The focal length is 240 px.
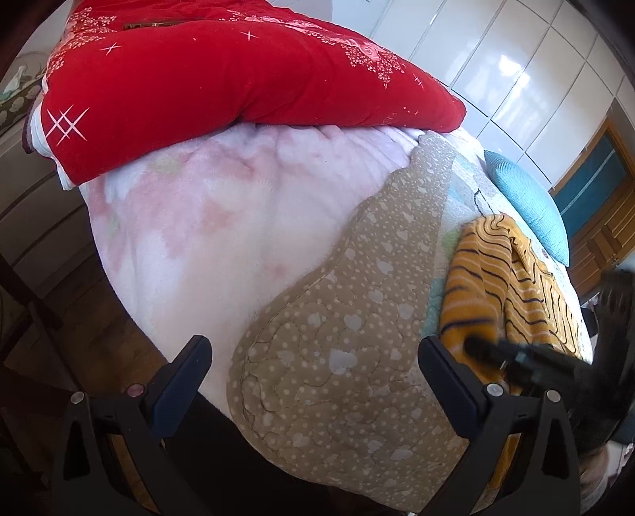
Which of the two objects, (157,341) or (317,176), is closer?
(157,341)

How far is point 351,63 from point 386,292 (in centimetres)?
30.5

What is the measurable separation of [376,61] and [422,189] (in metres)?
0.228

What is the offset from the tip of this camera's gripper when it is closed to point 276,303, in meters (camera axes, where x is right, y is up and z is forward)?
(-0.023, 0.012, 0.015)

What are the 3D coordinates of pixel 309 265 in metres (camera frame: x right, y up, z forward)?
(-0.004, 0.000, 0.169)

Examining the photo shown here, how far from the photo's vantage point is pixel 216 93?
0.159 m

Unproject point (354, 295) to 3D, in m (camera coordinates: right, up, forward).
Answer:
(0.027, -0.020, 0.165)

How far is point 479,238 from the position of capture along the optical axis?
0.286 m

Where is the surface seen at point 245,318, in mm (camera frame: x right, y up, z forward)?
(-42, -32, 141)

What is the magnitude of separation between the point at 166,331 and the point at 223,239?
2.89 inches

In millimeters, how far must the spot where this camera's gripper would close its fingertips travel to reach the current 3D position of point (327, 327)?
20

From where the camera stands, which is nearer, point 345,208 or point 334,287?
point 334,287

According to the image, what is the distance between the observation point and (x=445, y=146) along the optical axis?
0.532 m

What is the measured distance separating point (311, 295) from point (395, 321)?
6.4cm

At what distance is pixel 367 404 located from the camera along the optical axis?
5.39 inches

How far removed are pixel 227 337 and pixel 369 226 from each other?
154 millimetres

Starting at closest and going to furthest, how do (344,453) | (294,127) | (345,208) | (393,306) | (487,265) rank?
(344,453), (393,306), (345,208), (487,265), (294,127)

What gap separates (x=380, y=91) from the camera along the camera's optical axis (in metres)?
0.304

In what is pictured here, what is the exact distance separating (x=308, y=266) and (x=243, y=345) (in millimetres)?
69

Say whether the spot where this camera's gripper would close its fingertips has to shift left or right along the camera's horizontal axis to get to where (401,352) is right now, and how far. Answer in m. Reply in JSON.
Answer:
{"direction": "right", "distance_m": 0.060}

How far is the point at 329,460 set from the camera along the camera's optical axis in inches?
5.02

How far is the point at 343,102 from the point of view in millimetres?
278

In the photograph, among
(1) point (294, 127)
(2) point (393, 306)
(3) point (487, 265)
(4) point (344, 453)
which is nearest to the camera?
(4) point (344, 453)

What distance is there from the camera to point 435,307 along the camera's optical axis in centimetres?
18.8

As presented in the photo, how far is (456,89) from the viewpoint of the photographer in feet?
4.515

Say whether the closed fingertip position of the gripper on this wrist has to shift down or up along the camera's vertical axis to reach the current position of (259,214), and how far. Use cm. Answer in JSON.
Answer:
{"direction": "up", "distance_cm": 7.3}

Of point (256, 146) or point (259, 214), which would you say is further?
point (256, 146)
